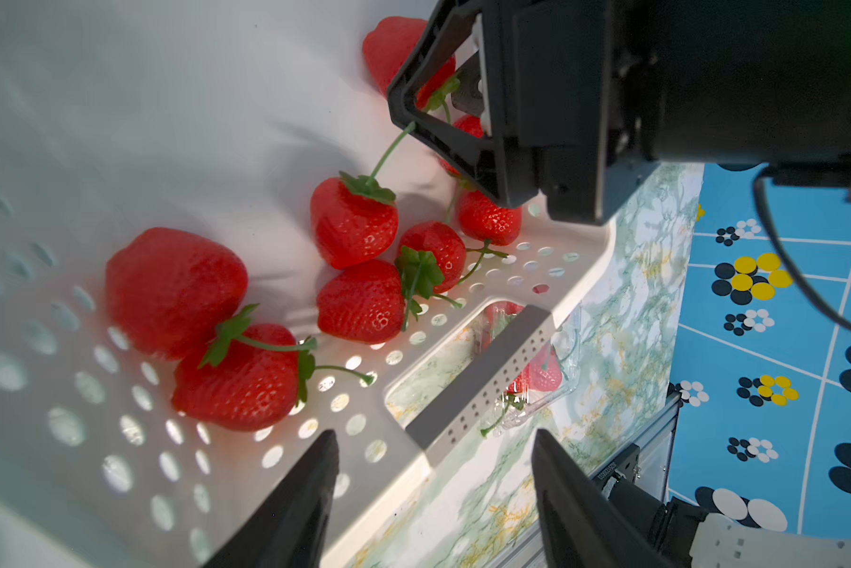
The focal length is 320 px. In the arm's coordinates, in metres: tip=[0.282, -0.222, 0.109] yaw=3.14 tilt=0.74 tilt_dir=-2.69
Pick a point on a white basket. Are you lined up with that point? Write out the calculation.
White basket: at (138, 119)
Where the gripper would land if it went straight down: (324, 354)
Error right in the image ≈ -0.058 m
Error up in the image ≈ 0.096 m
Image right, in the arm's axes = (cos(yaw), sin(yaw)) = (cos(3.14), sin(3.14)) = (-1.000, 0.002)
Image up, in the arm's axes = (-sin(yaw), cos(yaw)) = (-0.002, -1.000)
Move = error right × image right + error up × image up = -0.058 × (-1.000, 0.002) + 0.096 × (-0.002, -1.000) = (0.058, -0.096) m
New position = tip + move = (0.282, -0.222) + (0.058, -0.096) = (0.340, -0.318) m
Distance to move = √(0.058² + (-0.096)²) = 0.112 m
Lined up (within 0.02 m)? 0.112 ≥ 0.02, so no
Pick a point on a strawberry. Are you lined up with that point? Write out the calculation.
Strawberry: at (176, 280)
Where the gripper would land if it went straight down: (324, 354)
Error right in the image ≈ -0.053 m
Error up in the image ≈ 0.044 m
Image right, in the arm's axes = (cos(yaw), sin(yaw)) = (cos(3.14), sin(3.14)) = (-1.000, 0.002)
Image up, in the arm's axes = (-sin(yaw), cos(yaw)) = (-0.002, -1.000)
Move = error right × image right + error up × image up = -0.053 × (-1.000, 0.002) + 0.044 × (-0.002, -1.000) = (0.053, -0.044) m
New position = tip + move = (0.282, -0.222) + (0.053, -0.044) = (0.335, -0.266) m
Distance to move = √(0.053² + (-0.044)²) = 0.069 m
Lined up (within 0.02 m)? 0.069 ≥ 0.02, so no
